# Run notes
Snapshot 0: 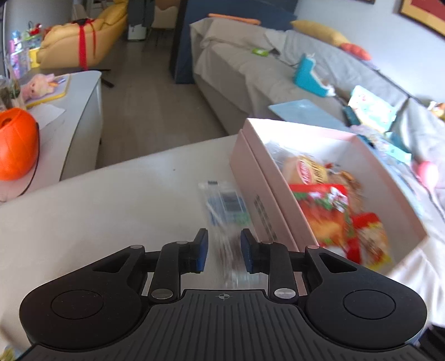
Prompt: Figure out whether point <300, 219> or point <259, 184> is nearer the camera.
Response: point <300, 219>

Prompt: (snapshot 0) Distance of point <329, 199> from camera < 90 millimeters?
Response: No

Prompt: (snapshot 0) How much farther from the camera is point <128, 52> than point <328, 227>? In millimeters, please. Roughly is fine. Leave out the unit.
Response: 2033

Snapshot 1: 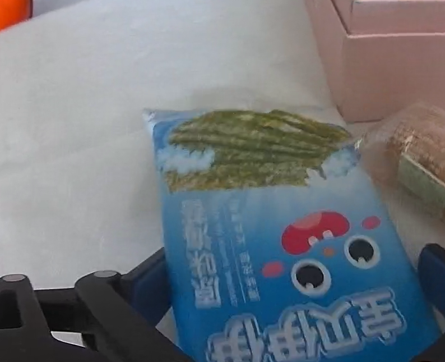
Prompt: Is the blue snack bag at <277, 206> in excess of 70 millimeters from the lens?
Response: Yes

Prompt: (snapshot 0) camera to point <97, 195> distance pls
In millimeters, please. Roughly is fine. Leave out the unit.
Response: 182

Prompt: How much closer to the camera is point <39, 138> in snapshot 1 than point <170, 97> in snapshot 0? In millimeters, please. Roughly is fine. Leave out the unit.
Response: 1215

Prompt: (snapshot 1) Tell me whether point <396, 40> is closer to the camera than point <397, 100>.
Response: Yes

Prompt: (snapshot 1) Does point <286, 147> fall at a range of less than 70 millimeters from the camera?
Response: No

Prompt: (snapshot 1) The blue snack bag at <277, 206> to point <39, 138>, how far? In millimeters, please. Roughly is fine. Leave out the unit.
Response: 153

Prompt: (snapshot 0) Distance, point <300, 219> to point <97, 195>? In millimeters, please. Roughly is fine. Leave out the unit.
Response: 185

